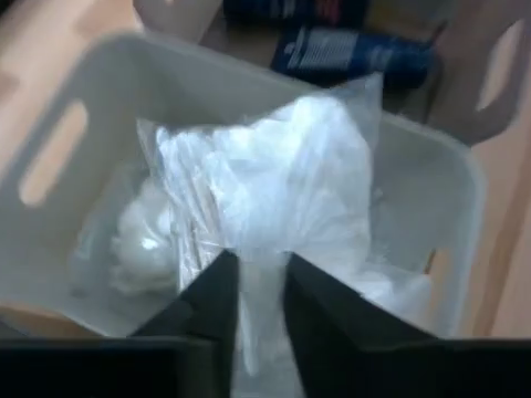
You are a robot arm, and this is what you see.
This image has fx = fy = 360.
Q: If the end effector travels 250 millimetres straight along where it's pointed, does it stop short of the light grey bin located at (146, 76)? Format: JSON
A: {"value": false}
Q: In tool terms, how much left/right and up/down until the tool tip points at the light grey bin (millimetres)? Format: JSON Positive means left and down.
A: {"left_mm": 55, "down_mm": -53}
